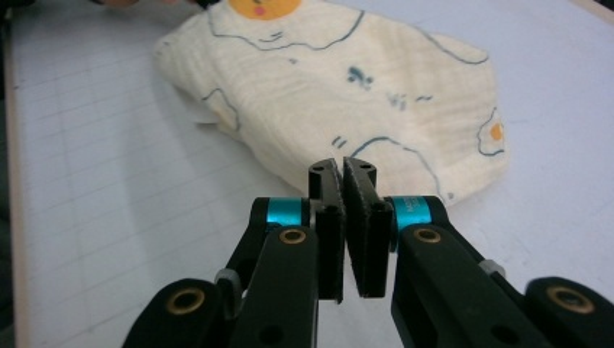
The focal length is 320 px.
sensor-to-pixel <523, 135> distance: 229 mm
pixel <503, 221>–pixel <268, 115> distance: 156 mm
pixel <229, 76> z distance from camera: 200 mm
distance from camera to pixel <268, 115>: 187 mm
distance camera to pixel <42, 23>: 282 mm
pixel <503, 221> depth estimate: 191 mm
